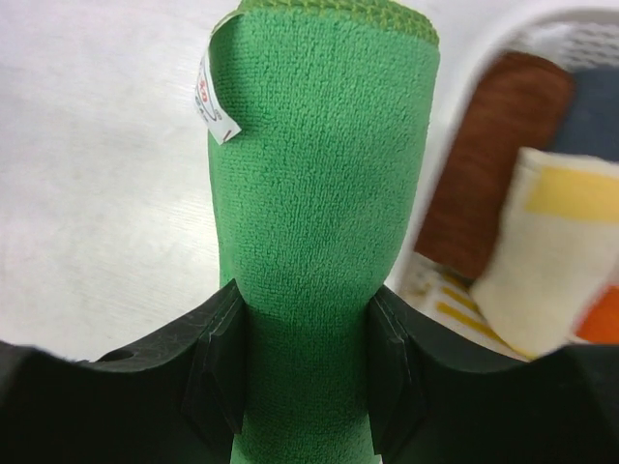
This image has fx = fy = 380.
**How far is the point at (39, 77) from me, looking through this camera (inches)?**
14.9 inches.

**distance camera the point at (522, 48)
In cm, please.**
23.8 centimetres from the camera.

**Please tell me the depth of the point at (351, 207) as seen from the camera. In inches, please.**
Close to 3.9 inches.

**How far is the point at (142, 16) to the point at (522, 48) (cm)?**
Around 32.2 centimetres.

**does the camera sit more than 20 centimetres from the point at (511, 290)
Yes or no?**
Yes

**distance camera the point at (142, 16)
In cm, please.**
It's roughly 35.1 centimetres from the lens.

